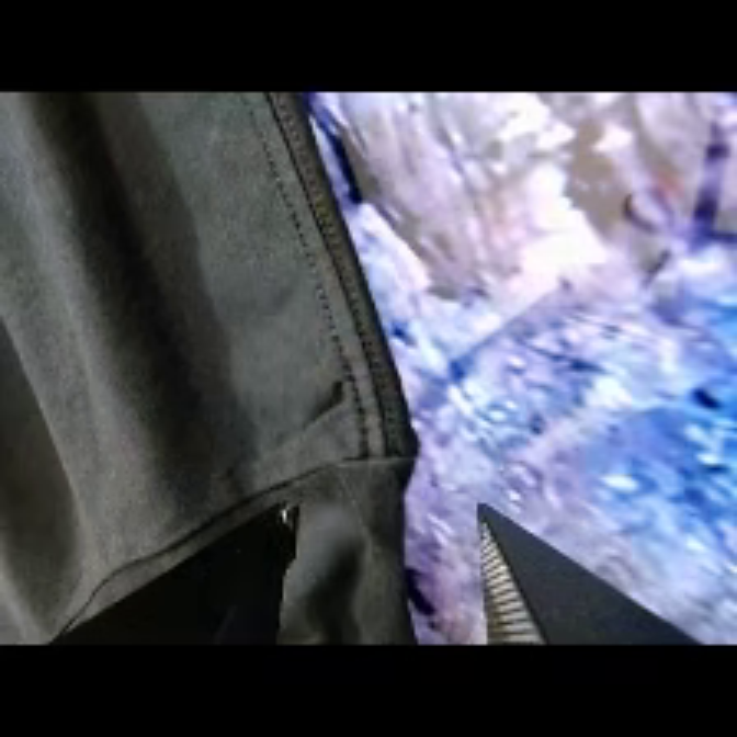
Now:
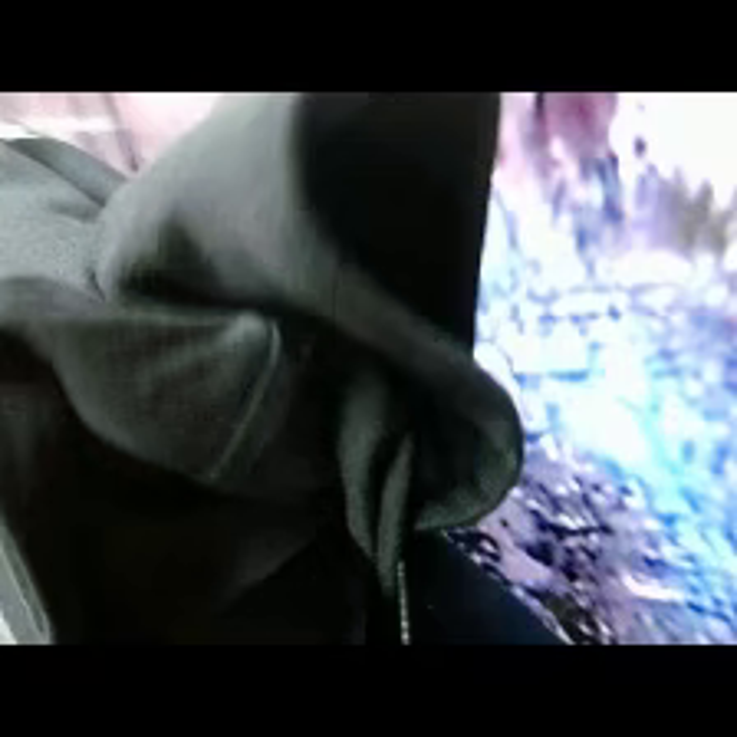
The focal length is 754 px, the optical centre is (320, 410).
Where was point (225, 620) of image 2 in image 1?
on the gripper
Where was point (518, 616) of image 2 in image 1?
on the gripper
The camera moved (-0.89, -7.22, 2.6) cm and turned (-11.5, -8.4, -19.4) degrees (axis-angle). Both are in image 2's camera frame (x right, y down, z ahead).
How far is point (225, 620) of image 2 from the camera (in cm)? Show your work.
Match in image 1: it moves with the camera, so can't triangulate
Estimated depth: about 10.9 cm
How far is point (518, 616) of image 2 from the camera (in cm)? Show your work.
Match in image 1: it moves with the camera, so can't triangulate
Estimated depth: about 11.2 cm
